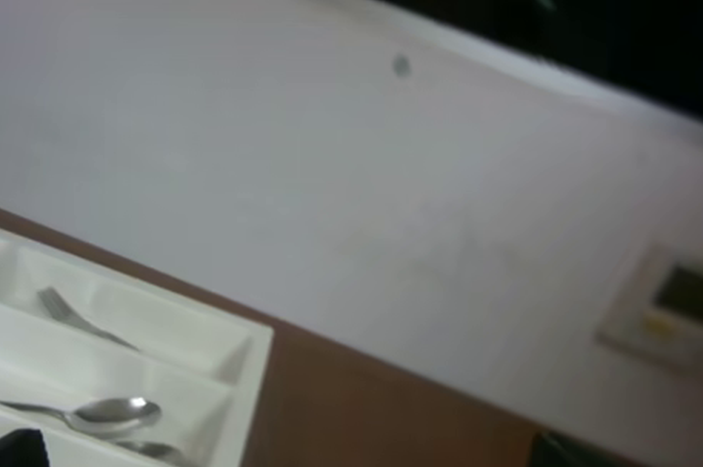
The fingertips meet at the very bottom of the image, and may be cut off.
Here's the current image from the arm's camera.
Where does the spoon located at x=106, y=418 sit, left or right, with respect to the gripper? Going by the photo, left.
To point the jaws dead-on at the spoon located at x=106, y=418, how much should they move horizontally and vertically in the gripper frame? Go 12.6 centimetres to the left and 17.1 centimetres down.
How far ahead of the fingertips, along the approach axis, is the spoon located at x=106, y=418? About 20.6 centimetres, forward only.
